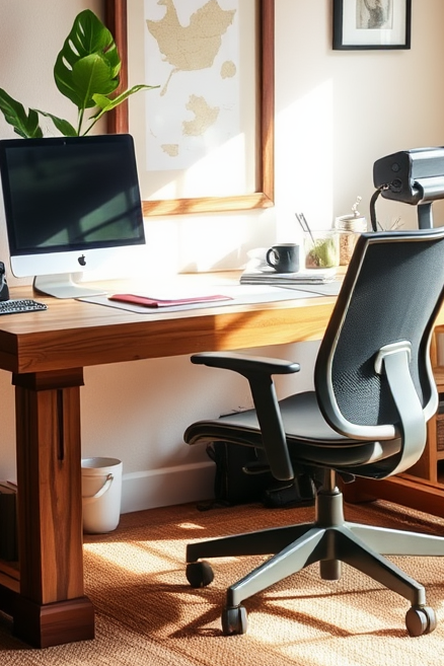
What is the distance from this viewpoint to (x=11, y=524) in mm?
4260

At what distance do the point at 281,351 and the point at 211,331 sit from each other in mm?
1212

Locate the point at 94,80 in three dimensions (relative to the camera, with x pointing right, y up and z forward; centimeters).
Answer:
(-35, 69, 441)

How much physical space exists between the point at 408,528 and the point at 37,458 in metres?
1.40

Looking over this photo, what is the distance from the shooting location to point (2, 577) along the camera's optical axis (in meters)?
4.11

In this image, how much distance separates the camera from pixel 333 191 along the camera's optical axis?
5313 mm

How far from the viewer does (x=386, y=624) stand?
397cm

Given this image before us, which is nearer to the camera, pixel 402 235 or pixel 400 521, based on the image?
pixel 402 235

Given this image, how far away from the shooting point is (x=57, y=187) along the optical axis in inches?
169

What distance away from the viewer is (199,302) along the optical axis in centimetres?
414

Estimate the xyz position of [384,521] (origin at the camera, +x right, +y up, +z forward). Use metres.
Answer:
(0.48, -0.56, 4.83)

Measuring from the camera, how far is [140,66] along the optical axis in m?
4.79

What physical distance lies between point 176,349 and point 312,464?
434mm

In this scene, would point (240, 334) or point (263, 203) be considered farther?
point (263, 203)

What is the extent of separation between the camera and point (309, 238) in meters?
4.71

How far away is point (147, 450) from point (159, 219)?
717mm

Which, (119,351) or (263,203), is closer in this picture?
(119,351)

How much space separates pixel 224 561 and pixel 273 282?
0.78 m

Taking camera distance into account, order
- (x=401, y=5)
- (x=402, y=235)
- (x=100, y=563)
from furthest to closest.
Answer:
1. (x=401, y=5)
2. (x=100, y=563)
3. (x=402, y=235)

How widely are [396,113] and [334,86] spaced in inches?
11.2

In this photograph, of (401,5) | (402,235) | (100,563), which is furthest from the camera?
(401,5)

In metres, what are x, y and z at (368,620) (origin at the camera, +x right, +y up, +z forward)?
(0.36, -0.70, 4.00)

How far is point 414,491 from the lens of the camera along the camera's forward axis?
489 centimetres
